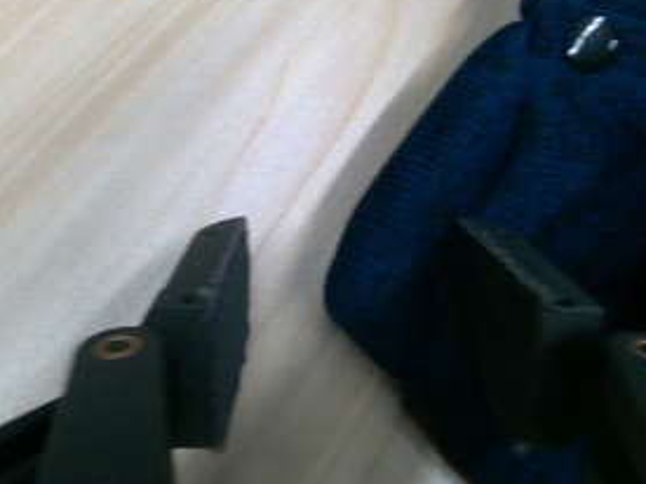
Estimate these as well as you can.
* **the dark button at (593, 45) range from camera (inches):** 4.5
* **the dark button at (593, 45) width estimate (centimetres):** 1.1
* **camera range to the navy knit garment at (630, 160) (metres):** 0.100
